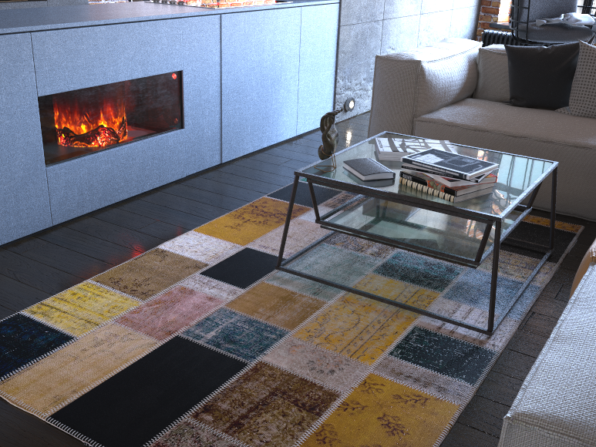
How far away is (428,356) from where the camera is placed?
2107 millimetres

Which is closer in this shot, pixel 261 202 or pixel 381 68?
pixel 261 202

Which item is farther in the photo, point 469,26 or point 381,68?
point 469,26

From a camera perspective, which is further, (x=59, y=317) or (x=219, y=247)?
(x=219, y=247)

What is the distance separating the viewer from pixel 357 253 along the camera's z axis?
2.81 m

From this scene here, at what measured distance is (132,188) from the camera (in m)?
3.30

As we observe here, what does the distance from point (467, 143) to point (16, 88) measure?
2114 millimetres

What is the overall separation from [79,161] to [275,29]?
159 cm

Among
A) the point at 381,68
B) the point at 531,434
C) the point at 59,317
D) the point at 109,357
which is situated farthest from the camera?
the point at 381,68

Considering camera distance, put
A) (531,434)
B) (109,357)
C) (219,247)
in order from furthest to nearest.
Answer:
(219,247) → (109,357) → (531,434)

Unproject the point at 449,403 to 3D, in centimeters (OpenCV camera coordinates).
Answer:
(42, 50, 189)

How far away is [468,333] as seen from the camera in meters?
2.25

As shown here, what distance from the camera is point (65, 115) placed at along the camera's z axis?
2.89 meters

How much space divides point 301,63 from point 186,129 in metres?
1.13

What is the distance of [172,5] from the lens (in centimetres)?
370

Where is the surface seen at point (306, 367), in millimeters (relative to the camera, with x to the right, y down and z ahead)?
(25, 429, 2025)

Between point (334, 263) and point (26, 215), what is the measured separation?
4.20ft

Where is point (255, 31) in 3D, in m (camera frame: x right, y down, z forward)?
(-0.24, -1.08, 3.87)

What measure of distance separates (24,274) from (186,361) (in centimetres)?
88

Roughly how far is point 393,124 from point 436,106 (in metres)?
0.25

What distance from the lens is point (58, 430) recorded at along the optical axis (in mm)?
1728

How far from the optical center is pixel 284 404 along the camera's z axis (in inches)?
72.9

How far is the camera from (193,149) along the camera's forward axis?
364 centimetres
